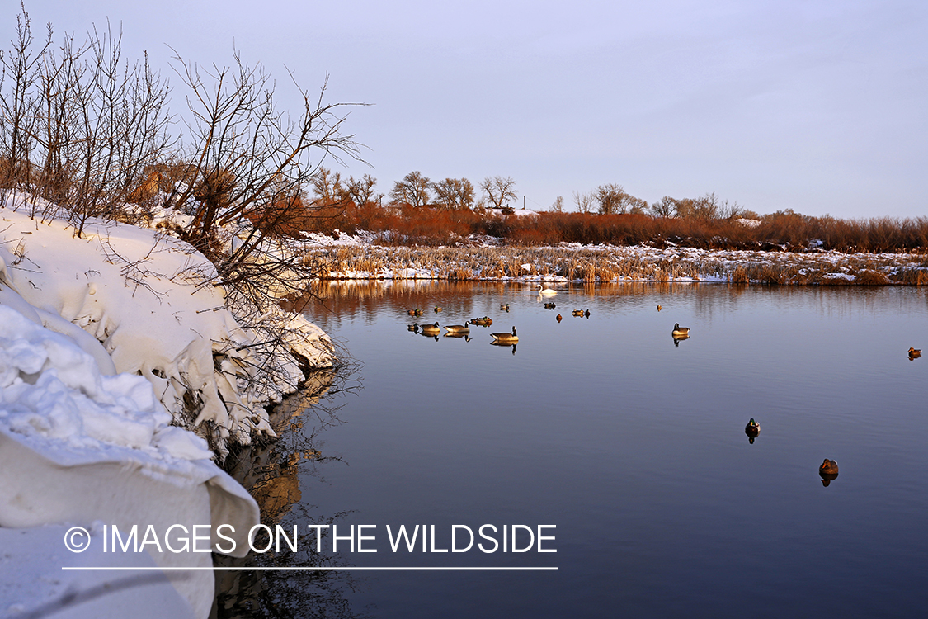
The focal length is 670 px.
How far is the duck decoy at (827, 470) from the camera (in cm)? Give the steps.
Edges: (828, 458), (828, 486)
Real span ≈ 32.8 cm
Span in pixels = 486 − 458 = 28 px
Depth = focal length × real span ÷ span in pixels = 670 × 32.8 ÷ 28 = 784.9 cm
